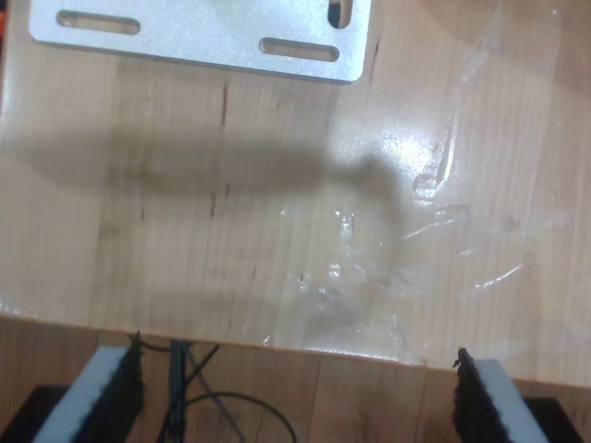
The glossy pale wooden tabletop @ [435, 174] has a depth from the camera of 9.4 inches.
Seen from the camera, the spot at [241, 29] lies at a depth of 8.7 inches.
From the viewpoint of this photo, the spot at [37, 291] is 8.9 inches away.
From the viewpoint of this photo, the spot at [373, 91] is 9.1 inches away.
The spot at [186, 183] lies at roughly 9.0 inches from the camera.
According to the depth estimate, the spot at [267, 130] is 9.0 inches from the camera.
